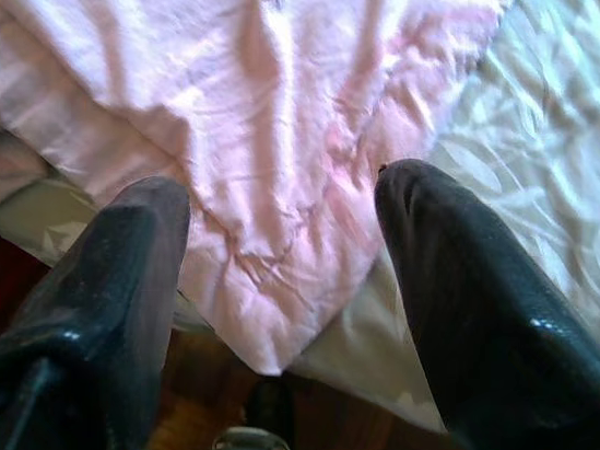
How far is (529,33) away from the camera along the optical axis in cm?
29.6

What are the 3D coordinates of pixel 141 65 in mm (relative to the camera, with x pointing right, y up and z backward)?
(-94, 95, -250)

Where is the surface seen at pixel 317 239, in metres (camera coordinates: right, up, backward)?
(0.010, -0.008, -0.259)

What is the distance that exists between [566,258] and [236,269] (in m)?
0.200

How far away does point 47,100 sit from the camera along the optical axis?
0.243m

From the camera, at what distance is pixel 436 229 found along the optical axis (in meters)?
0.074

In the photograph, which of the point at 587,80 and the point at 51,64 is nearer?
the point at 51,64

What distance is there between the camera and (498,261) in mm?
63

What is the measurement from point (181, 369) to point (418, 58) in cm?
66.8

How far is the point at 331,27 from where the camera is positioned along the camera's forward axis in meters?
0.276

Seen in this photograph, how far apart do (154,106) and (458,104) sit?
189 mm

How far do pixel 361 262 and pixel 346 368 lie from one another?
0.078 metres

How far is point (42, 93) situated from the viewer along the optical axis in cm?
24.1

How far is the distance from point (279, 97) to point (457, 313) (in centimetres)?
22.3

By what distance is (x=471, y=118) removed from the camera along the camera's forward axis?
0.915ft

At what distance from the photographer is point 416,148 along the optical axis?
0.868 ft

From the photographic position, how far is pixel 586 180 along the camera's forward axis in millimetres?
276

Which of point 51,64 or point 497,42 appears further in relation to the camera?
point 497,42

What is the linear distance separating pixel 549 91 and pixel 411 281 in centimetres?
26.5

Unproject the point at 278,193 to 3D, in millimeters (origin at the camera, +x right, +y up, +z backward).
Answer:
(-14, 19, -263)
